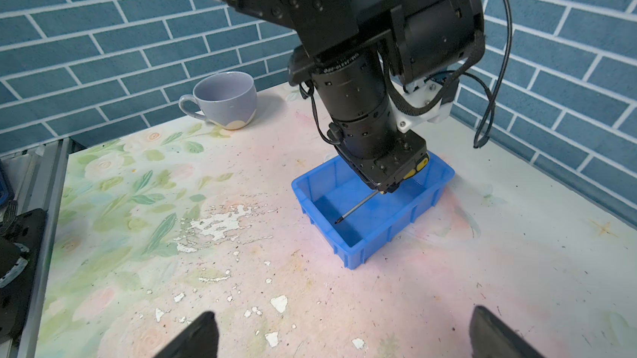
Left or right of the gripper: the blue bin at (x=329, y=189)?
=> I'm going with left.
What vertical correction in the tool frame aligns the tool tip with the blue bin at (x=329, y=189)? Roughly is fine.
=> You'd move 12 cm down.
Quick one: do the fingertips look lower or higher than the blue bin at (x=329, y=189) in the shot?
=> The fingertips are lower in the shot.
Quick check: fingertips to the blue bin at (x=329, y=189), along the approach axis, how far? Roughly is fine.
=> That'd be 30 cm.
